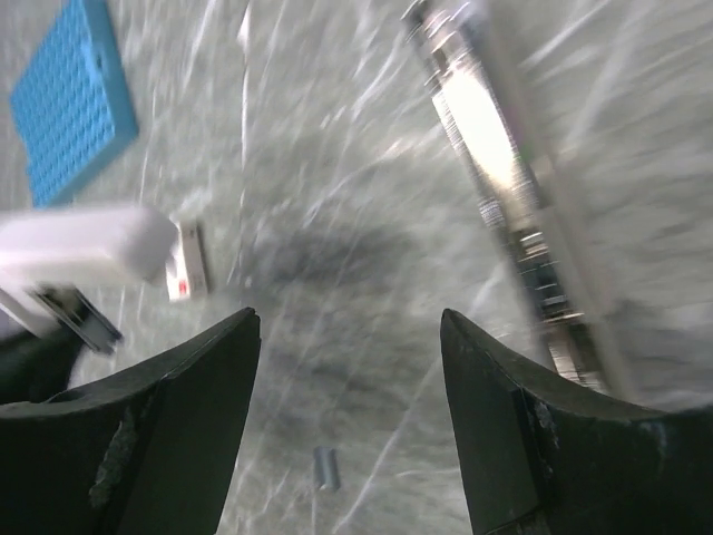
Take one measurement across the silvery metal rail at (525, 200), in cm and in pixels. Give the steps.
Actual size: about 3.9 cm
Opposite edges: (483, 218), (571, 182)
Size in the image = sqrt((571 - 483)^2 + (218 - 182)^2) = 95 px
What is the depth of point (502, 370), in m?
0.091
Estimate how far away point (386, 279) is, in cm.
23.5
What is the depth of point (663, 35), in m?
0.154
